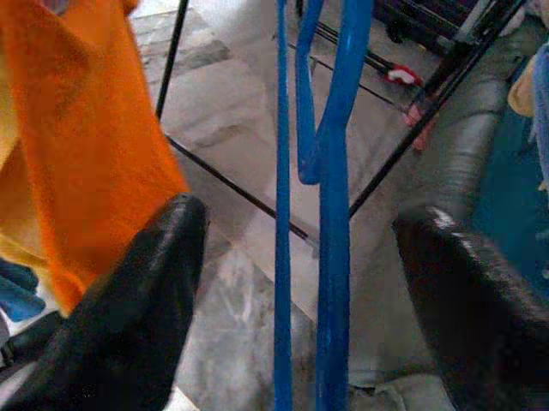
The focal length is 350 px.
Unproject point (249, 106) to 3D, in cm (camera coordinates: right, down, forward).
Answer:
(-7.9, -28.2, 102.8)

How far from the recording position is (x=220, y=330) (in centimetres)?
72.1

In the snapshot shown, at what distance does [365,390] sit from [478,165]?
1.274 feet

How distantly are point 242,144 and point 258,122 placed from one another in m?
0.10

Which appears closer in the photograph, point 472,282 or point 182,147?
point 472,282

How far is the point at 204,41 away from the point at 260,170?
52.1 centimetres

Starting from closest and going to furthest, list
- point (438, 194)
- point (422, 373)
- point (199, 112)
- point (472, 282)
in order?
1. point (472, 282)
2. point (422, 373)
3. point (438, 194)
4. point (199, 112)

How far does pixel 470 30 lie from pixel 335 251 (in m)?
0.63

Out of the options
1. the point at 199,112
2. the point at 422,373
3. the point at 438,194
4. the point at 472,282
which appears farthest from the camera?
the point at 199,112

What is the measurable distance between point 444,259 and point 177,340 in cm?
6.0

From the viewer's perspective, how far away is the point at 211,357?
0.69 metres

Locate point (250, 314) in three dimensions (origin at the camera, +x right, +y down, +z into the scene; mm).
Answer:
(-54, 244, 749)

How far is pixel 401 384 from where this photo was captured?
0.33 metres

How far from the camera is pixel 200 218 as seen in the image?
0.307ft

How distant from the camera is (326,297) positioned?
0.09 m

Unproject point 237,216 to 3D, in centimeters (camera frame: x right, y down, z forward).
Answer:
(-9.5, 3.5, 85.2)

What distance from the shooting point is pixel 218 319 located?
2.397 feet

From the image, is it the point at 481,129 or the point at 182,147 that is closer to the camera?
the point at 481,129

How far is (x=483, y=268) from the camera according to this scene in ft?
0.21

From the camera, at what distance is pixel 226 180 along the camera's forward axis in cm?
88.5

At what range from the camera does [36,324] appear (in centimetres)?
63.9

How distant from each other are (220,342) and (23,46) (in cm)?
66.0
